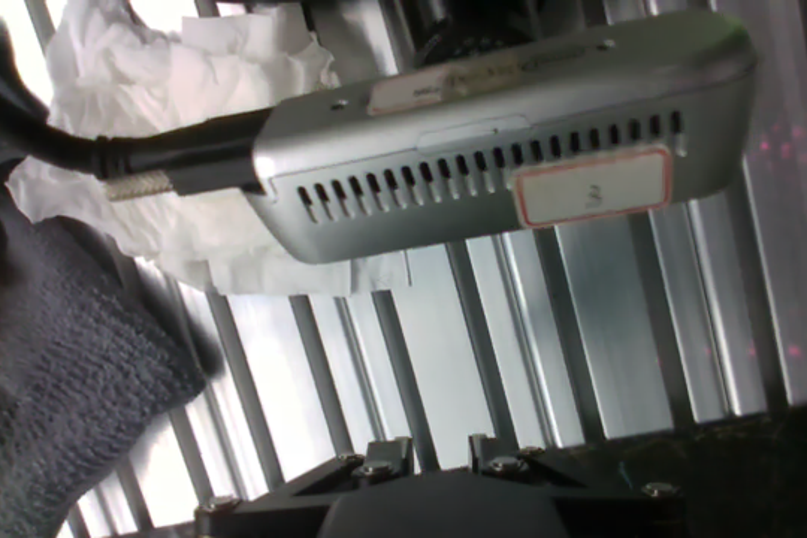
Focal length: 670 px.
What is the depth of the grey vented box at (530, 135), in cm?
10.2
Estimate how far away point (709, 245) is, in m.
0.286
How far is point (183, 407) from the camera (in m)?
0.340
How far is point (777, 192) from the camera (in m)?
0.277
